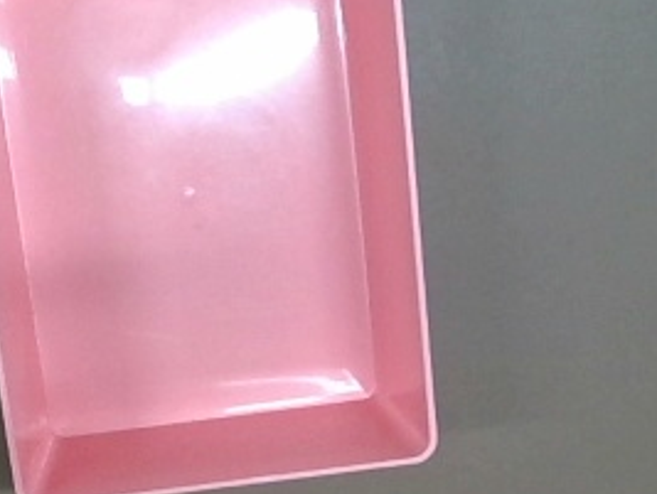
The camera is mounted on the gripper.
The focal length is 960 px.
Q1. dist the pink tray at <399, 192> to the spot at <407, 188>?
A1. 0.6 inches.

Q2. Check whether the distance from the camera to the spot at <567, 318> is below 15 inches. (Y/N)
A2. N.

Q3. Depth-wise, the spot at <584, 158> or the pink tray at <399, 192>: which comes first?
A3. The pink tray at <399, 192>.

